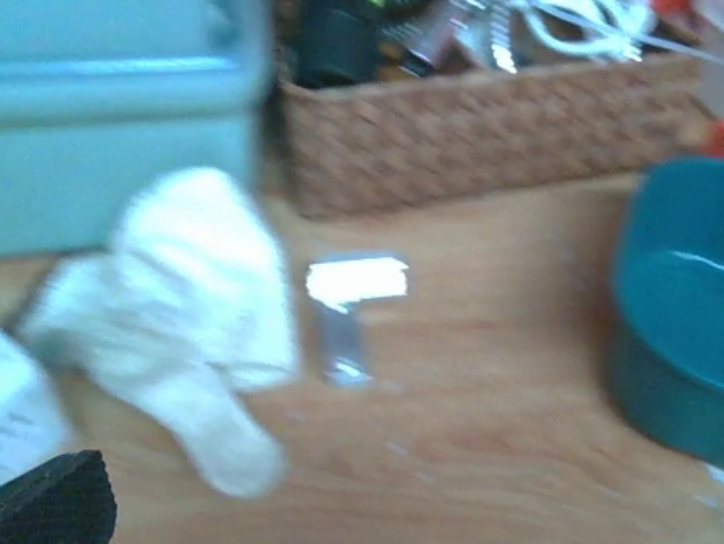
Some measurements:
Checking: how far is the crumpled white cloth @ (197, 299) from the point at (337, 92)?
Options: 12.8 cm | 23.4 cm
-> 12.8 cm
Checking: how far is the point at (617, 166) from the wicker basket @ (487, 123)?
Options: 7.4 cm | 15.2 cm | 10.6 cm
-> 10.6 cm
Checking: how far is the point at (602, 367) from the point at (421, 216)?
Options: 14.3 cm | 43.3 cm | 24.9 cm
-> 14.3 cm
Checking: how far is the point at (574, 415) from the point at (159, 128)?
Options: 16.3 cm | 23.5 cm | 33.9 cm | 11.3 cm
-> 23.5 cm
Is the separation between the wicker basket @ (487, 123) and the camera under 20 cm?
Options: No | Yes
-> No
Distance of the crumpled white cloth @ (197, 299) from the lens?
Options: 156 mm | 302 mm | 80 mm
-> 302 mm
